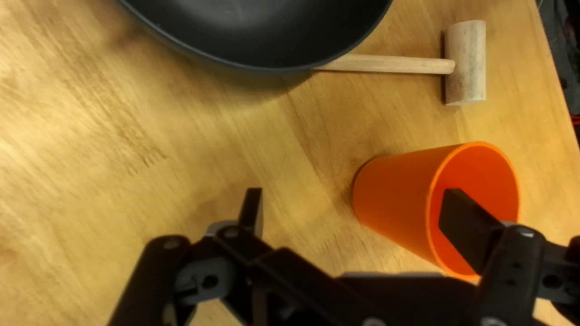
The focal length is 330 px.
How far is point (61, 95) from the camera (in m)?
0.173
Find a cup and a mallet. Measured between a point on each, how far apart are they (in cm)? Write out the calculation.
Cup: pixel (401, 181), depth ≈ 19.7 cm
Mallet: pixel (462, 64), depth ≈ 26.3 cm
Difference across the image ≈ 11.3 cm
Depth difference = 26.3 − 19.7 = 6.6 cm
Straight-line distance = √(difference across the image² + depth difference²) = √(11.3² + 6.6²) = 13.1 cm
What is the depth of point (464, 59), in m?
0.262
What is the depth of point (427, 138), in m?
0.281
